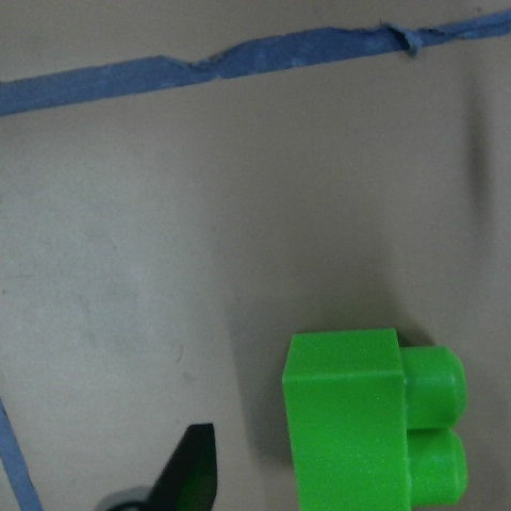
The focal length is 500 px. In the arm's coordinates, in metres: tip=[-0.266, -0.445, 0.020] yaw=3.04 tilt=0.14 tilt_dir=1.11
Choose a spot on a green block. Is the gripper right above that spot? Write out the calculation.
Green block: pixel (375, 405)
Where the gripper would land: (363, 433)
Error right in the picture ≈ 0.004 m
Error up in the picture ≈ 0.012 m
Picture right, in the arm's axes = (cos(yaw), sin(yaw)) = (cos(3.04), sin(3.04)) = (-0.995, 0.101)
Picture up, in the arm's axes = (-sin(yaw), cos(yaw)) = (-0.101, -0.995)
Move = error right · picture right + error up · picture up = 0.004 · (-0.995, 0.101) + 0.012 · (-0.101, -0.995) = (-0.005, -0.012) m
Target = tip + move = (-0.266, -0.445) + (-0.005, -0.012) = (-0.271, -0.457) m
Length of the move = √((-0.005)² + (-0.012)²) = 0.013 m
Lined up (within 0.02 m)? 0.013 < 0.02, so yes
